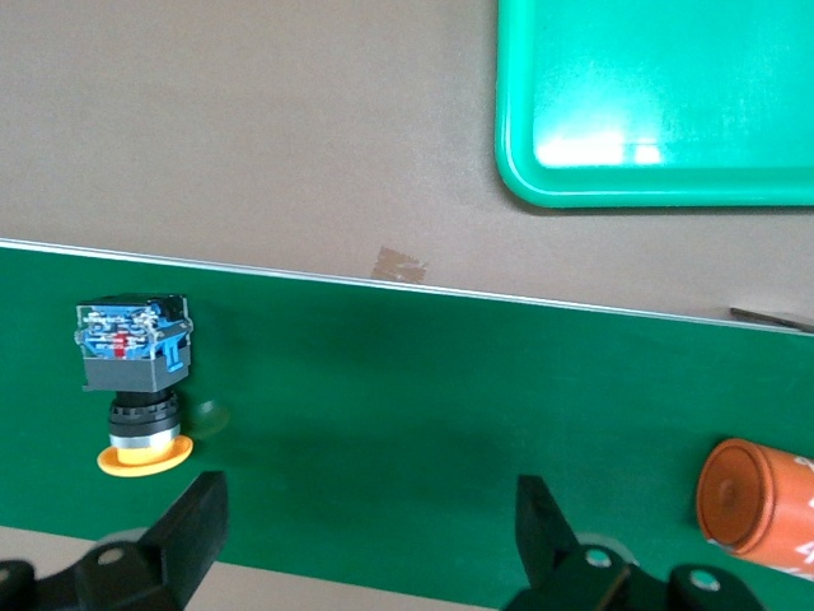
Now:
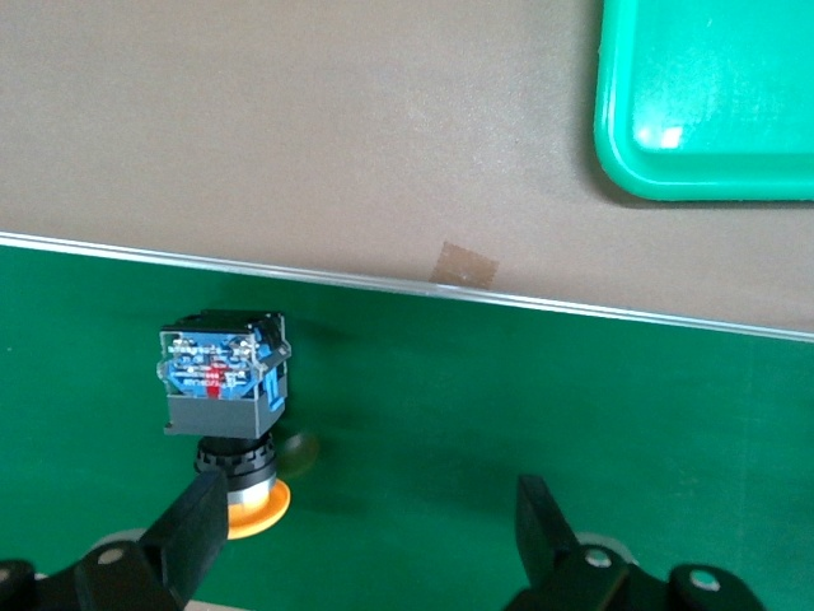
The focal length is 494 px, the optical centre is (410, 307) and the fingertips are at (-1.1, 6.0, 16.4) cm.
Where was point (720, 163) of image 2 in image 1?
[605, 176]
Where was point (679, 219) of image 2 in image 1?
[579, 224]
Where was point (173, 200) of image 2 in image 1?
[151, 213]
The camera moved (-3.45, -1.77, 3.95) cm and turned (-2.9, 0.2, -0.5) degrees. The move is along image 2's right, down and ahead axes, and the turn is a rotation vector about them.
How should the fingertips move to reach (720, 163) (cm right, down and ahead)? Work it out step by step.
Match in image 1: (605, 176)
Lens distortion: small
With the camera's turn undone = (605, 176) rotated by (2.9, -0.2, 0.5) degrees = (607, 151)
Parallax in x = 607 - 720 = -113 px
Pixels from centre = 607 - 410 = 197 px
Depth = (focal length * move right - pixels from centre * move ahead) / parallax = (494 * (-3.45) - 197 * 3.95) / (-113) = (-1704.3 - 778.15) / (-113) = -2482.45 / (-113) = 22.0 cm
Right of the camera ≈ 14.0 cm
Down from the camera ≈ -6.5 cm
Offset = (right, down, depth) - fingertips = (14.0, -6.5, 22.0) - (-1.1, 6.0, 16.4) = (15.1, -12.5, 5.6) cm
Between the fingers? no
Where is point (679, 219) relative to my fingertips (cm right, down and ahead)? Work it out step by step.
Match in image 1: (579, 224)
Lens distortion: small
With the camera's turn undone = (579, 224) rotated by (2.9, -0.2, 0.5) degrees = (580, 200)
Parallax in x = 580 - 679 = -99 px
Pixels from centre = 580 - 410 = 170 px
Depth = (focal length * move right - pixels from centre * move ahead) / parallax = (494 * (-3.45) - 170 * 3.95) / (-99) = (-1704.3 - 671.5) / (-99) = -2375.8 / (-99) = 24.0 cm
Right of the camera ≈ 13.3 cm
Down from the camera ≈ -4.3 cm
Offset = (right, down, depth) - fingertips = (13.3, -4.3, 24.0) - (-1.1, 6.0, 16.4) = (14.4, -10.3, 7.6) cm
Between the fingers? no
